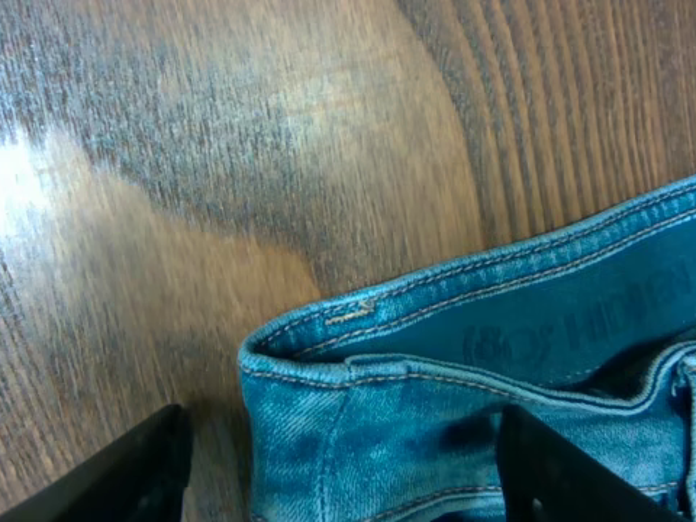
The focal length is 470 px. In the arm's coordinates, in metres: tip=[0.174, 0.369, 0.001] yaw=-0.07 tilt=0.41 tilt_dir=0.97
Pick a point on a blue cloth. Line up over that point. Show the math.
Blue cloth: pixel (625, 324)
Where the gripper would land: (343, 428)
Gap right in the image ≈ 0.079 m
Gap up in the image ≈ 0.016 m
Image right, in the arm's axes = (cos(yaw), sin(yaw)) = (cos(-0.07), sin(-0.07)) = (0.998, -0.070)
Image up, in the arm's axes = (-sin(yaw), cos(yaw)) = (0.070, 0.998)
Move = gap right × image right + gap up × image up = 0.079 × (0.998, -0.070) + 0.016 × (0.070, 0.998) = (0.080, 0.010) m
Goal = tip + move = (0.174, 0.369) + (0.080, 0.010) = (0.254, 0.379) m
Distance to move = √(0.080² + 0.010²) = 0.081 m
Lined up before moving (within 0.02 m)? 0.081 ≥ 0.02, so no
